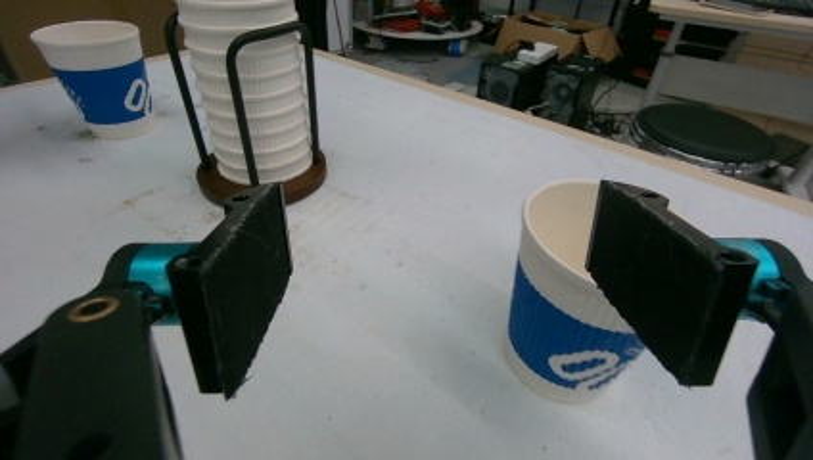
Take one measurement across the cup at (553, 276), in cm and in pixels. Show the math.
Actual span ≈ 10.3 cm
Edges: (531, 196), (588, 399)
Span in the image = √((588 - 531)² + (399 - 196)²) = 211 px
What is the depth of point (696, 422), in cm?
20.6
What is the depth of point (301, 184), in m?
0.34
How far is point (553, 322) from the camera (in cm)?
17.6
